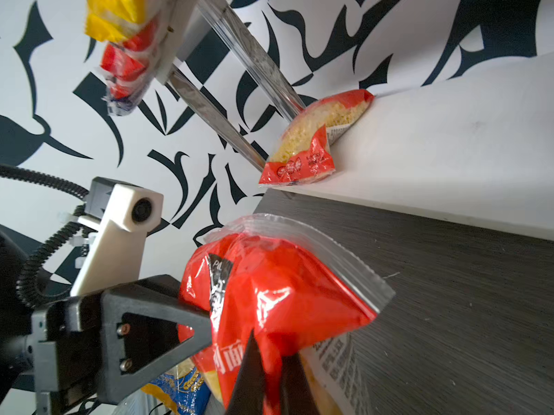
Give me the range from the camera to the spot at (203, 234). Use cm.
Answer:
66.9
Of the spot at (3, 358) and the spot at (427, 308), is the latter farther from the camera?
Answer:
yes
Quick one: depth of the spot at (202, 193) (cm)?
Answer:
65.4
Depth of the spot at (15, 217) minus depth of the spot at (458, 101) (cm)?
Answer:
16.3
What's the distance from my viewpoint to the spot at (280, 362) (cm)?
Answer:
7.4
